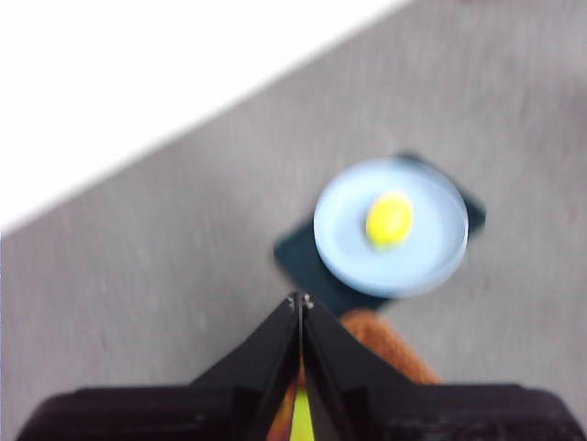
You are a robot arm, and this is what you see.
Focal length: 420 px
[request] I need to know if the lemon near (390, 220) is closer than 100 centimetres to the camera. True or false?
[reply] True.
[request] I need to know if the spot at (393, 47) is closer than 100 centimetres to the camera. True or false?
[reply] True.
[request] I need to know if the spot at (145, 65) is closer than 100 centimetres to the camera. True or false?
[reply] True.
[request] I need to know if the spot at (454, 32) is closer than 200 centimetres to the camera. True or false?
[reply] True.
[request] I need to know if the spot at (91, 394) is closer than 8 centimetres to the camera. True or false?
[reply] True.
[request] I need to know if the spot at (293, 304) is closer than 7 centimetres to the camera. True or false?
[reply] False.
